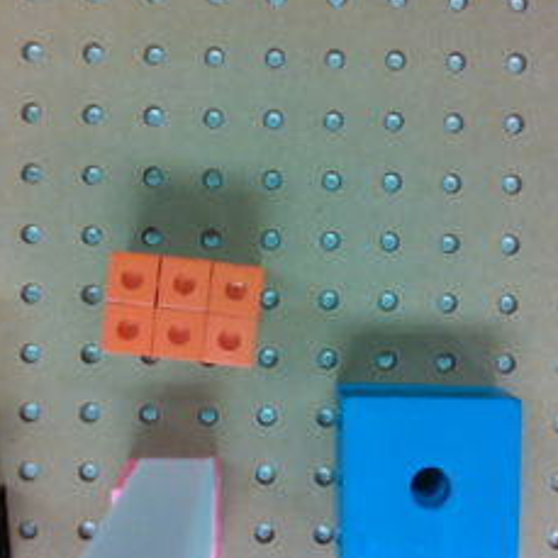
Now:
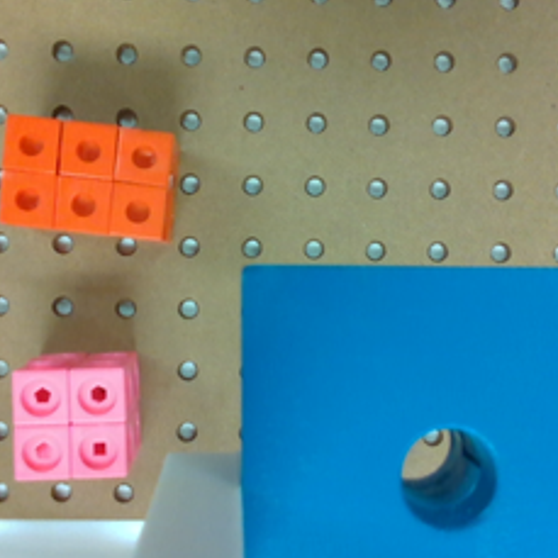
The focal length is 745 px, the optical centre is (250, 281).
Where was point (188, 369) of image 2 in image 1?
[266, 473]
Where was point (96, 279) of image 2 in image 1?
[180, 388]
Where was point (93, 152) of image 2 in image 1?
[189, 285]
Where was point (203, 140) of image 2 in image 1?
[282, 257]
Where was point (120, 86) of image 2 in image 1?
[205, 208]
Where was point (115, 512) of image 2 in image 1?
out of view
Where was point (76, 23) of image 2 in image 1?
[165, 150]
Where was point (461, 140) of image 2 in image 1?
[528, 258]
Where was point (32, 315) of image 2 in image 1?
[121, 422]
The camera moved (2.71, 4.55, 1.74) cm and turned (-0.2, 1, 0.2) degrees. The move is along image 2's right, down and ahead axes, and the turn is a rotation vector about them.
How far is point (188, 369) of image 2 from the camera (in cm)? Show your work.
Match in image 1: (266, 473)
Lens distortion: small
Without the rotation = (266, 473) rotated by (0.2, -1, -0.2) degrees = (254, 470)
Shift in y = 470 − 369 = 101 px
Pixels from centre = 470 − 281 = 189 px
Depth = (focal length × move down − pixels from centre × move ahead) / shift = (745 × 4.55 − 189 × 1.74) / 101 = (3389.75 − 328.86) / 101 = 3060.89 / 101 = 30.3 cm
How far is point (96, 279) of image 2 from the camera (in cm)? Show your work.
Match in image 1: (180, 388)
Lens distortion: small
Without the rotation = (180, 388) rotated by (0.2, -1, -0.2) degrees = (167, 386)
Shift in y = 386 − 279 = 107 px
Pixels from centre = 386 − 281 = 105 px
Depth = (focal length × move down − pixels from centre × move ahead) / shift = (745 × 4.55 − 105 × 1.74) / 107 = (3389.75 − 182.7) / 107 = 3207.05 / 107 = 30.0 cm
